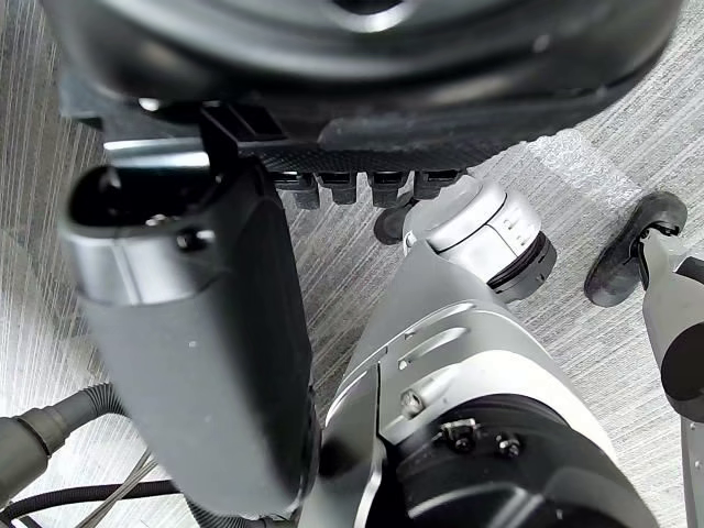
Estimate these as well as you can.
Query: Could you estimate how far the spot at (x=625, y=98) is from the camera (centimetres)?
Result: 50.7cm
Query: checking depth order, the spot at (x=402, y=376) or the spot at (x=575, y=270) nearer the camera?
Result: the spot at (x=402, y=376)
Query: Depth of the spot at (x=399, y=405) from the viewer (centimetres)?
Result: 11.9cm
